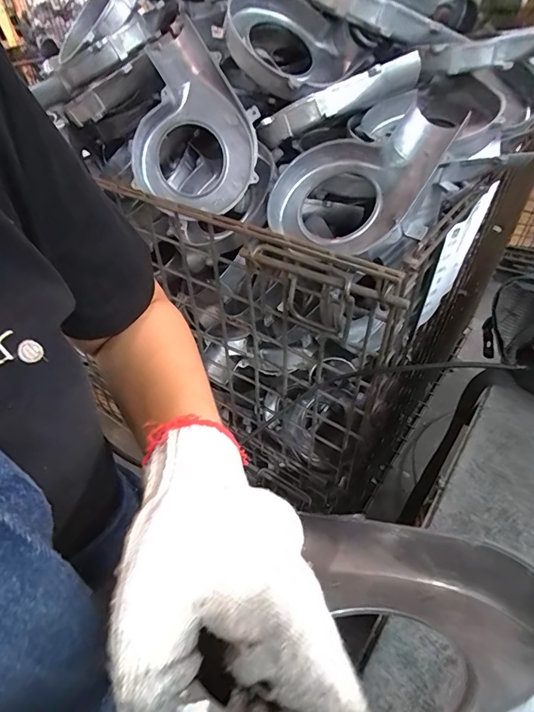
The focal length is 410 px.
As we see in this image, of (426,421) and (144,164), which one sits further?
(426,421)

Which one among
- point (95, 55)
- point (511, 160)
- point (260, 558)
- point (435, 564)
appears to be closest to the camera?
point (260, 558)

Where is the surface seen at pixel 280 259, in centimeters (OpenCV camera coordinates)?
(1.4, -10.0, 42.9)

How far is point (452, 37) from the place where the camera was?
509mm

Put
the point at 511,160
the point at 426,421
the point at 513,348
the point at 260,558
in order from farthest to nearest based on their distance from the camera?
the point at 426,421 > the point at 511,160 > the point at 513,348 > the point at 260,558

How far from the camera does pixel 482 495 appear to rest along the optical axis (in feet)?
1.05

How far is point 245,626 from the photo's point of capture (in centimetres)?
13.8

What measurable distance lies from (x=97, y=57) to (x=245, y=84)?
19.5 cm

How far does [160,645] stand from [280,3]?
2.192 feet

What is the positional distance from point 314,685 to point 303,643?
1.2 centimetres

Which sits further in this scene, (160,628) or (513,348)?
(513,348)

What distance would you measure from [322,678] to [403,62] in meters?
0.65

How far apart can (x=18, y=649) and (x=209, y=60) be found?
55.4 centimetres

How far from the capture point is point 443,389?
124.7cm

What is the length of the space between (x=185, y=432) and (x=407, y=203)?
0.33 m

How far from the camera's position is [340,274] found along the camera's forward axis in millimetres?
395

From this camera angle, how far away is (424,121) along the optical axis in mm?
441

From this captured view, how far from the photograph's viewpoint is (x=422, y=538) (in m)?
0.24

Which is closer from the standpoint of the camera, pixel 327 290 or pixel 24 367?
pixel 24 367

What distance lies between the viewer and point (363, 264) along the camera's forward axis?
0.38 metres

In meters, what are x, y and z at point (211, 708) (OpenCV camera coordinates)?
(-0.017, 0.110, 0.128)

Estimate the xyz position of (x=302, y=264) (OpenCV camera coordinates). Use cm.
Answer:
(3.6, -9.3, 41.8)

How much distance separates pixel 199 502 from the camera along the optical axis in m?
0.18
